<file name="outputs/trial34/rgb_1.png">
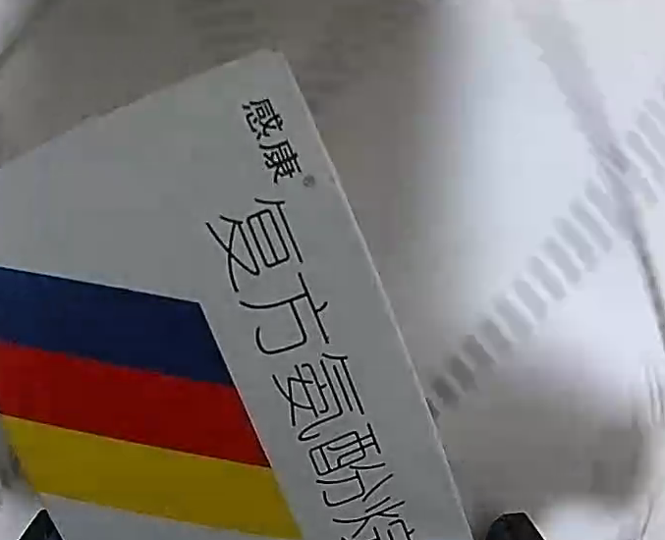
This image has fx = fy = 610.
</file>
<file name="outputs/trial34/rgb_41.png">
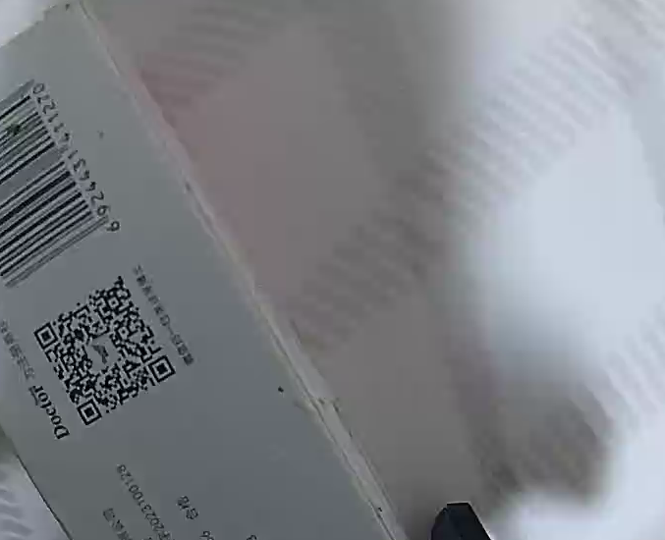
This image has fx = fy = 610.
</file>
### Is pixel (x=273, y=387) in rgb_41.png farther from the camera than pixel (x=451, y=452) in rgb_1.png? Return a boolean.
False

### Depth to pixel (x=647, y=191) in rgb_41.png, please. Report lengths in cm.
11.3

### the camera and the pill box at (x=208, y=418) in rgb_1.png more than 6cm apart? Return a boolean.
True

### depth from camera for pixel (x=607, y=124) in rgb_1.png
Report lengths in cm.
10.0

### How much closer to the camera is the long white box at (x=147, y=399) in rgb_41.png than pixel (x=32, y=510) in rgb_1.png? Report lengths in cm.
2.9

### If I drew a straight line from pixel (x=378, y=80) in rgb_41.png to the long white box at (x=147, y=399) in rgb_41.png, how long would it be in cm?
7.2

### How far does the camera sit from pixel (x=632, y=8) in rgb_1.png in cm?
9.8

